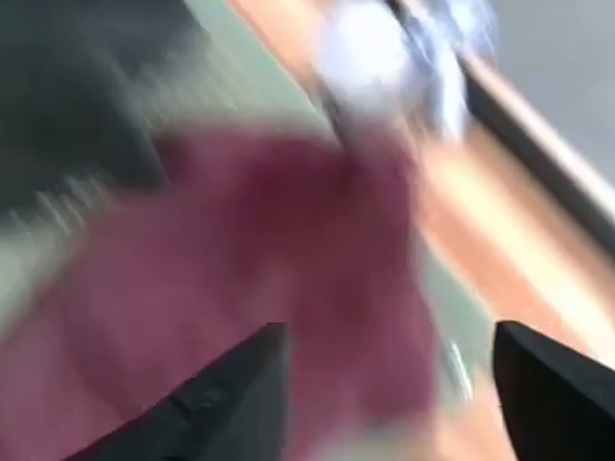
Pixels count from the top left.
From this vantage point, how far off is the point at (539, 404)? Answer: 0.082 meters, roughly.
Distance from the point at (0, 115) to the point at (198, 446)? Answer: ~0.263 meters
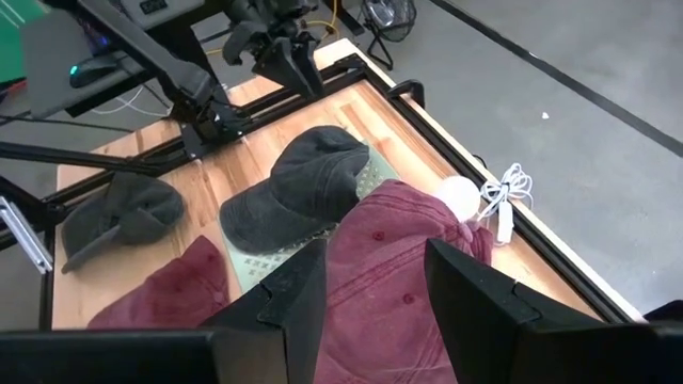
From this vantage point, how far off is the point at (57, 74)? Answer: 0.917 meters, roughly.
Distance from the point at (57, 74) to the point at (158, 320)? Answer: ~0.832 meters
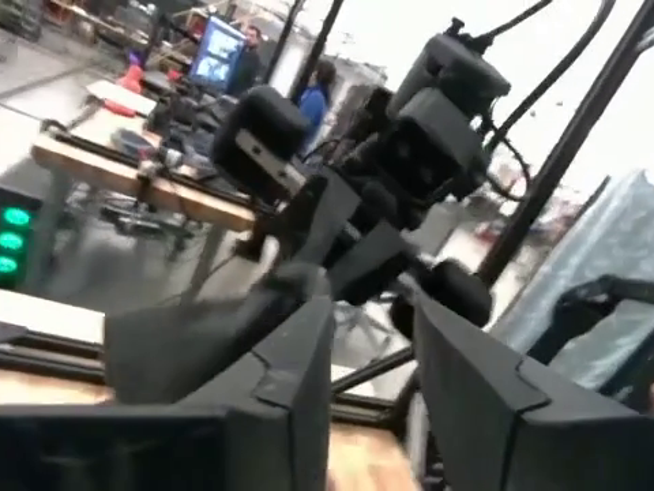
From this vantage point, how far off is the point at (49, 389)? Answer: 0.634 meters, roughly.
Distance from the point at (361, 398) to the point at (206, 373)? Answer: ~0.825 meters
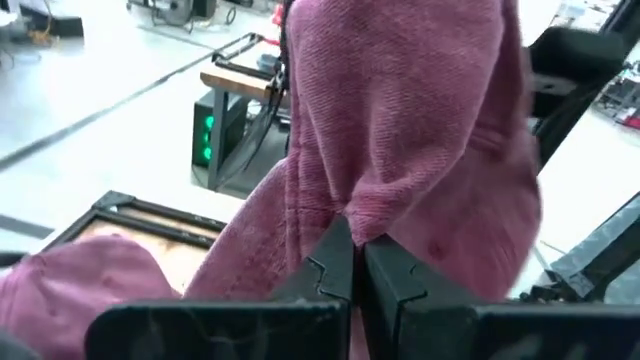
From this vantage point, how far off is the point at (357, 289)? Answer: 0.091 meters, roughly.
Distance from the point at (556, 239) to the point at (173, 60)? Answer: ~4.257 meters
